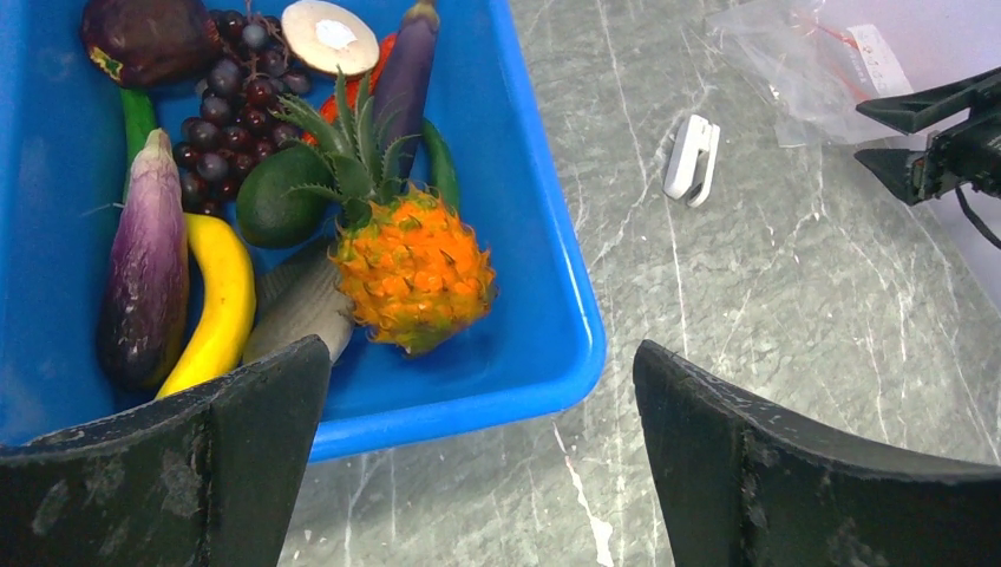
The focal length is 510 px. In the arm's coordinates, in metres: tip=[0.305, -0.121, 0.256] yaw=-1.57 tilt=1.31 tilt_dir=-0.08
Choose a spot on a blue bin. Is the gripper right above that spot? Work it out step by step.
Blue bin: at (516, 369)
Going straight down, the gripper lands at: (422, 415)
Offset right in the picture ~ 0.077 m
Offset up in the picture ~ 0.051 m
Picture right, in the arm's axes = (cos(yaw), sin(yaw)) = (cos(-1.57), sin(-1.57)) = (0.001, -1.000)
Picture up, in the arm's axes = (-sin(yaw), cos(yaw)) = (1.000, 0.001)
Move = offset right * picture right + offset up * picture up = 0.077 * (0.001, -1.000) + 0.051 * (1.000, 0.001) = (0.051, -0.077) m
Target = tip + move = (0.305, -0.121) + (0.051, -0.077) = (0.356, -0.198) m
Distance to move = sqrt(0.051**2 + (-0.077)**2) = 0.092 m
Lined up (within 0.02 m)? 0.092 >= 0.02, so no
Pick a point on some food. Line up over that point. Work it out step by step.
Food: at (144, 304)
Going straight down, the gripper lands at: (422, 415)
Offset right in the picture ~ -0.161 m
Offset up in the picture ~ 0.065 m
Picture right, in the arm's axes = (cos(yaw), sin(yaw)) = (cos(-1.57), sin(-1.57)) = (0.001, -1.000)
Picture up, in the arm's axes = (-sin(yaw), cos(yaw)) = (1.000, 0.001)
Move = offset right * picture right + offset up * picture up = -0.161 * (0.001, -1.000) + 0.065 * (1.000, 0.001) = (0.065, 0.161) m
Target = tip + move = (0.305, -0.121) + (0.065, 0.161) = (0.370, 0.040) m
Distance to move = sqrt(0.065**2 + 0.161**2) = 0.174 m
Already lined up (within 0.02 m)? 0.174 >= 0.02, so no
